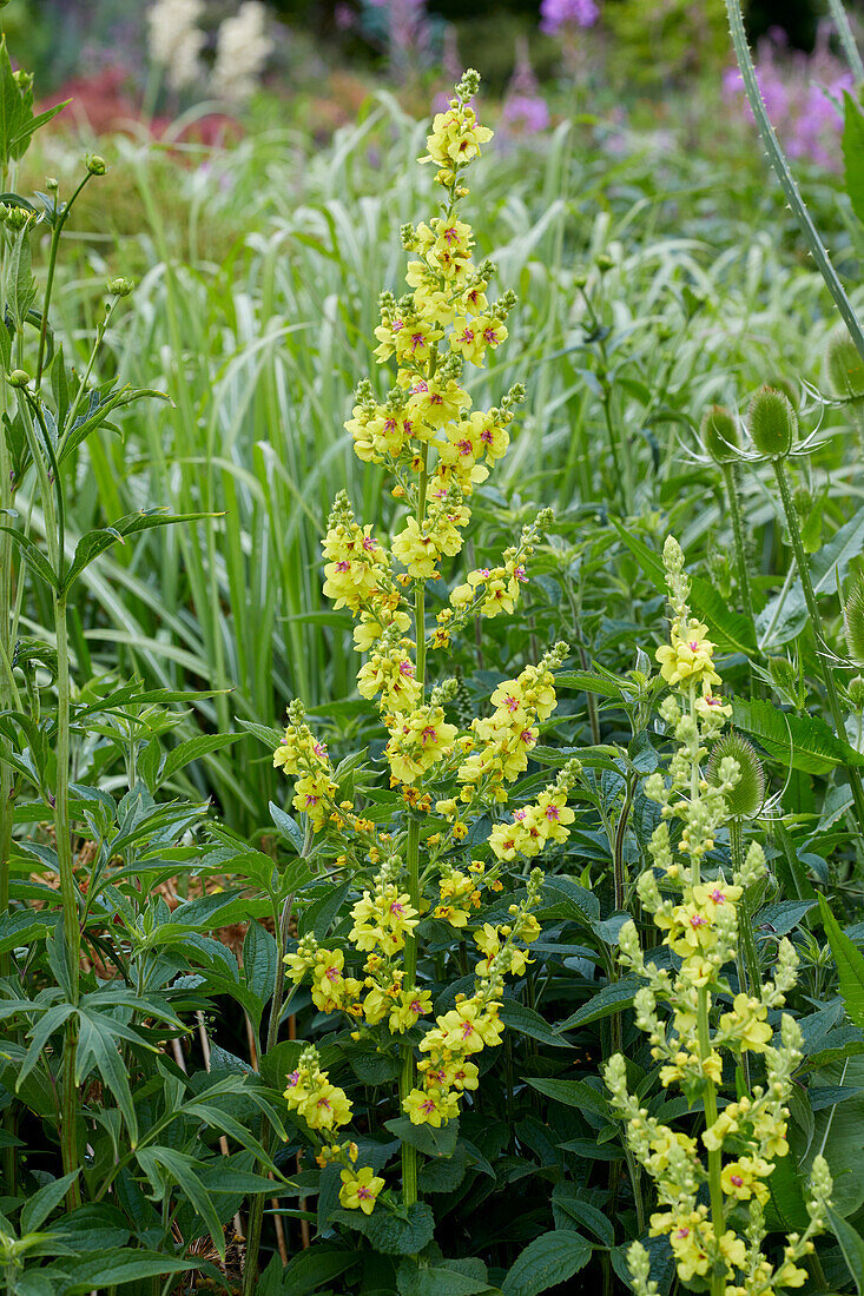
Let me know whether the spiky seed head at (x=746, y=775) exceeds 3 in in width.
nope
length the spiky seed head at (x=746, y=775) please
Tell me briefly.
2.3 in.
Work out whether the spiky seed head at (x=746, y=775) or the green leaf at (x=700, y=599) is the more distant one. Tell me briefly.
Farther: the green leaf
